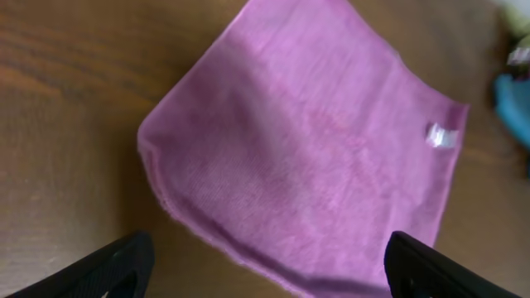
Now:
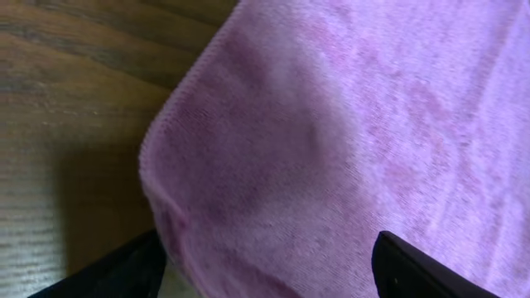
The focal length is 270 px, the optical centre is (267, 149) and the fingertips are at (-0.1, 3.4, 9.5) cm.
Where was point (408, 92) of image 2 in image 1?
[312, 114]
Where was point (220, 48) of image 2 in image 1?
[186, 82]
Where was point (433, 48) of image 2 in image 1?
[331, 88]
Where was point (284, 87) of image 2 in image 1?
[225, 104]
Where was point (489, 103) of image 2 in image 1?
[377, 126]
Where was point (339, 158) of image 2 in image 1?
[259, 150]
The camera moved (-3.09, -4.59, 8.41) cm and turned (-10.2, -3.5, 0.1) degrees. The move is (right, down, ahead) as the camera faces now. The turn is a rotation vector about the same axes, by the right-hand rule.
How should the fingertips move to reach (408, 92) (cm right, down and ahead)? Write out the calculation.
Match in image 1: (312, 114)
Lens distortion: small
Without the rotation = (312, 114) rotated by (10.2, 3.5, -0.1) degrees = (331, 63)
Disparity in x = 331 - 408 = -77 px
Pixels from centre = 331 - 267 = 64 px
Depth = (focal length * move right - pixels from centre * move ahead) / disparity = (270 * (-3.09) - 64 * 8.41) / (-77) = (-834.3 - 538.24) / (-77) = -1372.54 / (-77) = 17.8 cm
Right of the camera = (x - centre x) * depth / focal length = (408 - 267) * 17.8 / 270 = 9.3 cm
Down from the camera = (y - centre y) * depth / focal length = (92 - 149) * 17.8 / 270 = -3.8 cm
From the fingertips = (right, down, depth) - fingertips = (9.3, -3.8, 17.8) - (-0.1, 3.4, 9.5) = (9.4, -7.2, 8.3) cm
Between the fingers? no
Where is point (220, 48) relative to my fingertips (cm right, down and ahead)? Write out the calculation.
Match in image 1: (186, 82)
Lens distortion: small
Without the rotation = (186, 82) rotated by (10.2, 3.5, -0.1) degrees = (199, 30)
Disparity in x = 199 - 220 = -21 px
Pixels from centre = 199 - 267 = -68 px
Depth = (focal length * move right - pixels from centre * move ahead) / disparity = (270 * (-3.09) - (-68) * 8.41) / (-21) = (-834.3 - (-571.88)) / (-21) = -262.42 / (-21) = 12.5 cm
Right of the camera = (x - centre x) * depth / focal length = (220 - 267) * 12.5 / 270 = -2.2 cm
Down from the camera = (y - centre y) * depth / focal length = (48 - 149) * 12.5 / 270 = -4.7 cm
From the fingertips = (right, down, depth) - fingertips = (-2.2, -4.7, 12.5) - (-0.1, 3.4, 9.5) = (-2.1, -8.1, 3.0) cm
Between the fingers? no
